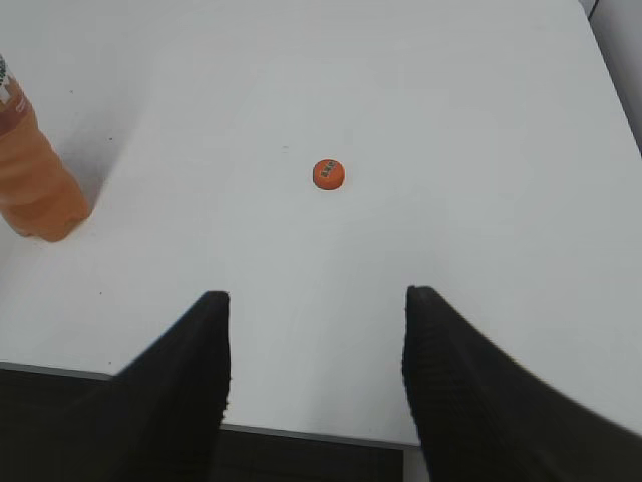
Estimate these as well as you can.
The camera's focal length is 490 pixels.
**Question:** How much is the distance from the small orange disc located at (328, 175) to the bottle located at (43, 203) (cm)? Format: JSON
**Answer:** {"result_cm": 23.0}

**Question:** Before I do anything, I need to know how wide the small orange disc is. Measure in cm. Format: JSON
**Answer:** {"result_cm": 2.8}

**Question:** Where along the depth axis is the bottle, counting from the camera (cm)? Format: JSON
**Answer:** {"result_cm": 38.5}

